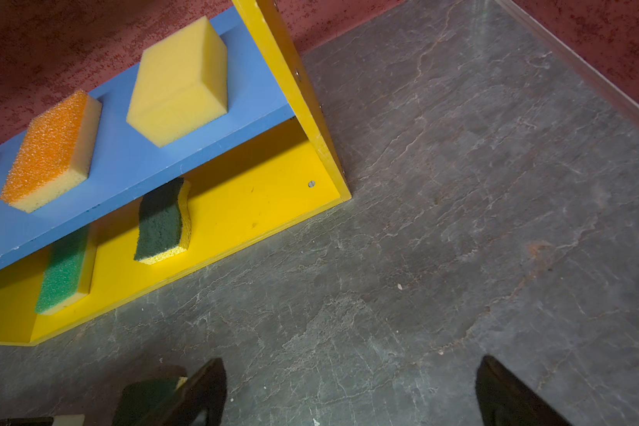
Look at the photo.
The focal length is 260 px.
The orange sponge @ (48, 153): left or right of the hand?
Left, judging by the image.
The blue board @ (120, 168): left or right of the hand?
Left, judging by the image.
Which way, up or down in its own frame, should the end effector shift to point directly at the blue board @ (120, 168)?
It's up in the gripper's frame.
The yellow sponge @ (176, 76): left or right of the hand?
Left, judging by the image.
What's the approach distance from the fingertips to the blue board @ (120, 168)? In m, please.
Roughly 0.166 meters.
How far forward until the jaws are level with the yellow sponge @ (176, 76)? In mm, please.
Still 171 millimeters.
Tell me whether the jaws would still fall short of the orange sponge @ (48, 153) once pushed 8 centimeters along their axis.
Yes.
